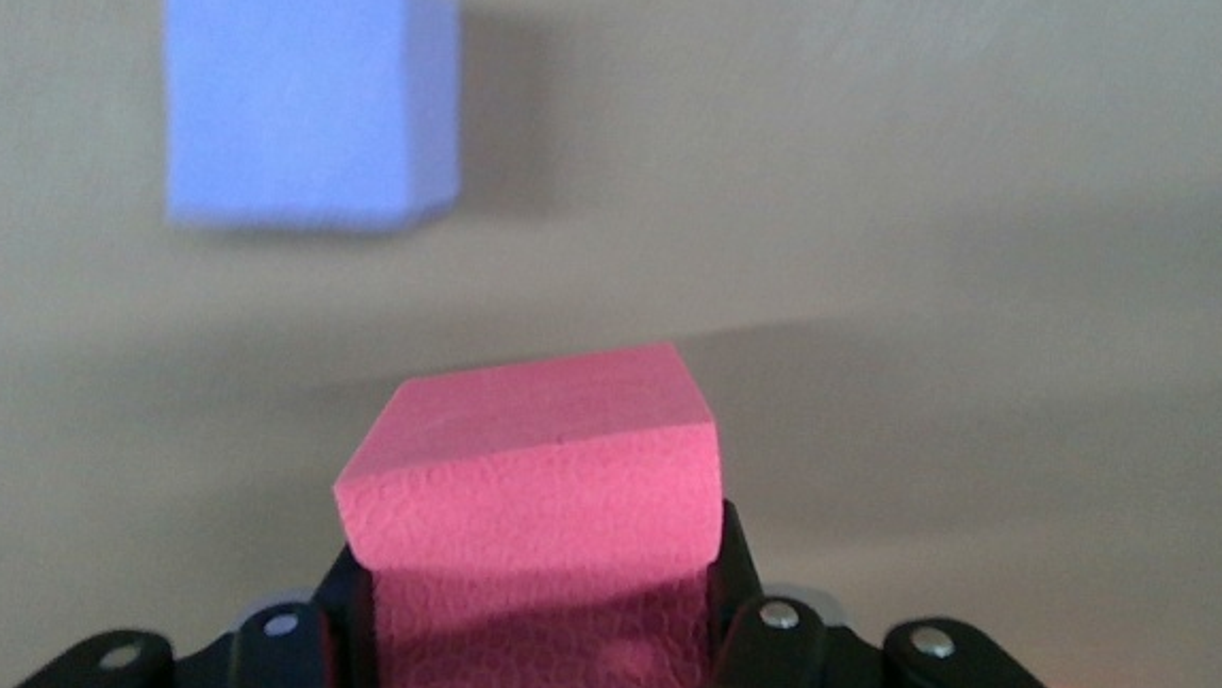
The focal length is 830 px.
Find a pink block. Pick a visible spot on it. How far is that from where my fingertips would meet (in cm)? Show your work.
Where the fingertips would meet: at (553, 533), depth ≈ 16.4 cm
Pink block: at (529, 508), depth ≈ 12.9 cm
Ahead = object depth - fingertip depth = 12.9 - 16.4 = -3.5 cm
Right of the fingertips ≈ -0.2 cm
Down from the fingertips ≈ -1.7 cm
Distance = sqrt(ahead^2 + right^2 + down^2) = sqrt((-3.5)^2 + (-0.2)^2 + (-1.7)^2) = 3.9 cm
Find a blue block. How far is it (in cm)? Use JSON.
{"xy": [311, 60], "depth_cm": 16.9}
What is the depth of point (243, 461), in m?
0.266
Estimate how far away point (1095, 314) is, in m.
0.253
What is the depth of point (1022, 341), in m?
0.254
